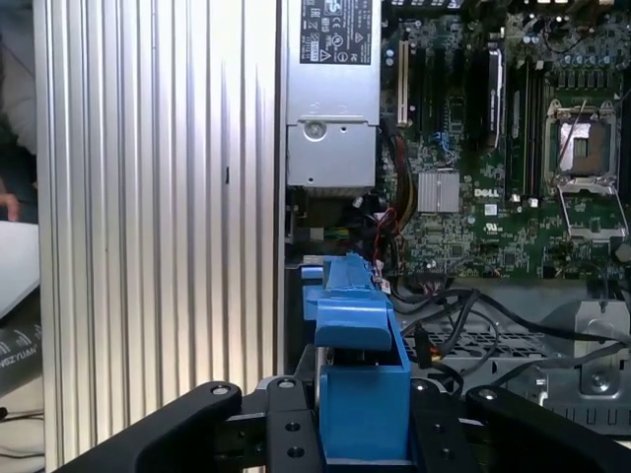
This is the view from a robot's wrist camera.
If I'm looking through this camera, how far away is the point at (454, 382)?
0.347 metres, roughly.
What distance is the point at (433, 387) from the camera at?
Roughly 0.119 metres from the viewpoint.
Say which is nearer to the lens: the point at (299, 33) or the point at (210, 296).
The nearer one is the point at (299, 33).
Looking at this photo, what's the depth of the point at (276, 328)?
About 0.279 metres.
Tell me the distance between the camera and the point at (87, 87).
That's 0.442 metres.
What's the depth to the point at (504, 228)?
Approximately 0.422 metres.
